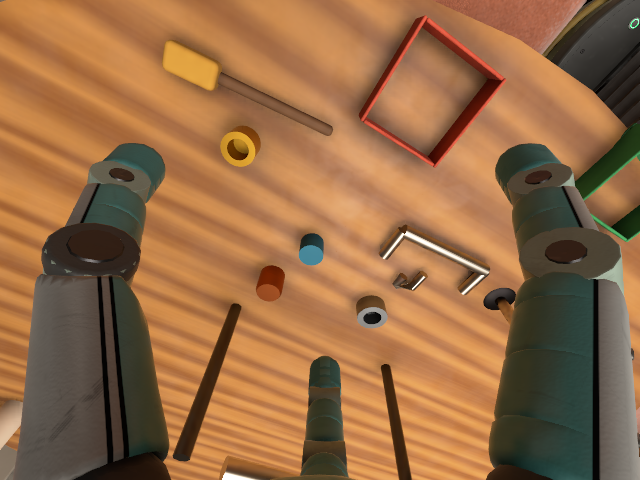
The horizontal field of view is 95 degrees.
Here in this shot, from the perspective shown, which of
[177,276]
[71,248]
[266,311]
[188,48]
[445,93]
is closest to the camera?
[71,248]

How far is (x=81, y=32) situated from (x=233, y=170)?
0.162m

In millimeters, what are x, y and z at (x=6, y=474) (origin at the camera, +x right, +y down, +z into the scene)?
(-1242, 929, 1172)

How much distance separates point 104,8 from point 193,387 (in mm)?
540

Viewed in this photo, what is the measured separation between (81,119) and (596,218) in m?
0.522

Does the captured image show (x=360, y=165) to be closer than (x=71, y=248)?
No

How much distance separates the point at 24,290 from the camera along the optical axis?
16.24 inches

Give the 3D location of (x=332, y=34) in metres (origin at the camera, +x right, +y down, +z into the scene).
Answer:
(0.010, -0.170, 0.245)

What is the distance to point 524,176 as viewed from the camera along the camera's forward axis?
93 mm

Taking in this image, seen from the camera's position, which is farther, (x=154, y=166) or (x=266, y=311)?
(x=266, y=311)

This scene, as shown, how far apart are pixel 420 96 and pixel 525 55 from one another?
0.090m

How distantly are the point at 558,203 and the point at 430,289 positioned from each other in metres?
0.333

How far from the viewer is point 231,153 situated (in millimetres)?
280

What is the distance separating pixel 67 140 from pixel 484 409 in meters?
0.734

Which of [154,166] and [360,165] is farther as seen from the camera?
[360,165]

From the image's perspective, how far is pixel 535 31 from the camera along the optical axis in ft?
1.385

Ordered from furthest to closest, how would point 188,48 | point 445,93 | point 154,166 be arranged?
point 445,93 > point 188,48 > point 154,166

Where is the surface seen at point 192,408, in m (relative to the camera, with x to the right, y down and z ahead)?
(-0.127, 0.168, 0.294)

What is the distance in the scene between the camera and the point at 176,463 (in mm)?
706

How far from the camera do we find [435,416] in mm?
561

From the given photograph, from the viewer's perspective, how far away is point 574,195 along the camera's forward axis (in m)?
0.078

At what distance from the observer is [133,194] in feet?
0.290

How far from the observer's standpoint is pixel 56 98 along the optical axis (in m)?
0.277
